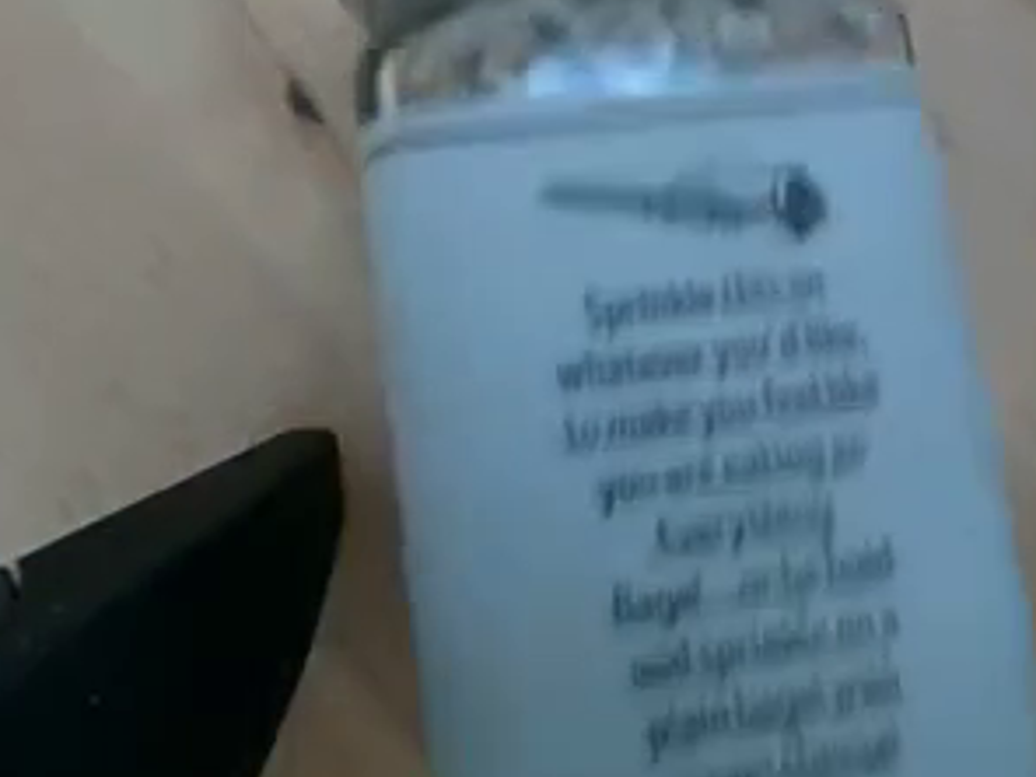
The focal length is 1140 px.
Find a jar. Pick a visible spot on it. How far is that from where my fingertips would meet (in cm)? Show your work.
Where the fingertips would meet: at (752, 482), depth ≈ 10.9 cm
Jar: at (715, 582), depth ≈ 7.3 cm
Ahead = object depth - fingertip depth = 7.3 - 10.9 = -3.6 cm
Right of the fingertips ≈ -0.6 cm
Down from the fingertips ≈ 0.0 cm
Total distance = √(ahead² + right² + down²) = √((-3.6)² + (-0.6)² + 0.0²) = 3.6 cm
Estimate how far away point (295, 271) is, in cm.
11.8
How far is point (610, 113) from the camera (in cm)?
7.6
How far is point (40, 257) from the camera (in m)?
0.12
